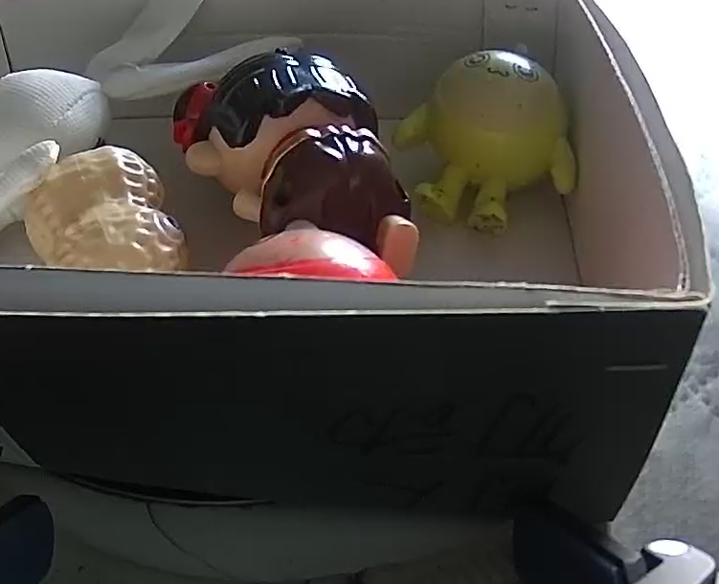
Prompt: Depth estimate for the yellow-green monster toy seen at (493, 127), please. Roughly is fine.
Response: 22 centimeters.

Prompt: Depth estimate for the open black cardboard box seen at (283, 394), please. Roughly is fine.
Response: 13 centimeters.

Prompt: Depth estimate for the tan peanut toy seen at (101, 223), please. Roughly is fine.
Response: 18 centimeters.

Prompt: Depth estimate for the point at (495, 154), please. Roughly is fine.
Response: 22 centimeters.

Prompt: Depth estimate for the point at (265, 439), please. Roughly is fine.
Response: 14 centimeters.

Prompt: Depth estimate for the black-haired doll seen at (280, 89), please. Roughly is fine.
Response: 21 centimeters.

